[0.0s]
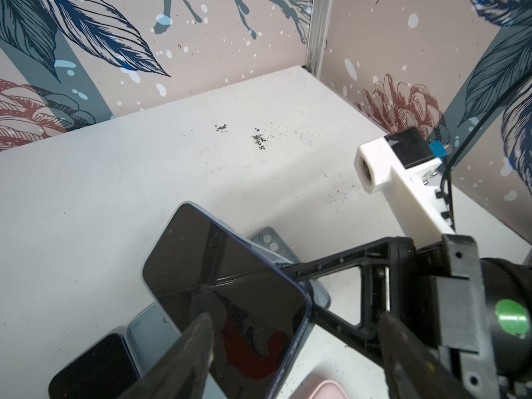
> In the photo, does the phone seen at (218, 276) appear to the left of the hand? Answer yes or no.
Yes.
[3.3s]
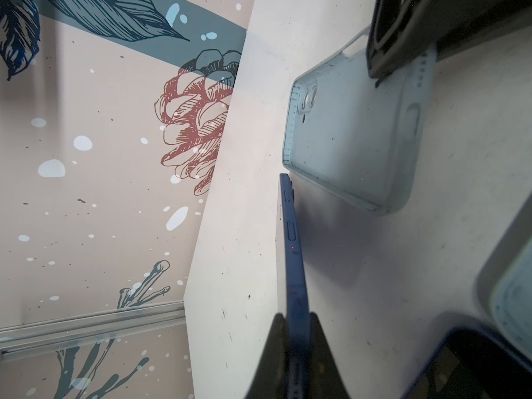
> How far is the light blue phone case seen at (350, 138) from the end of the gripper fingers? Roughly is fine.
114 mm.
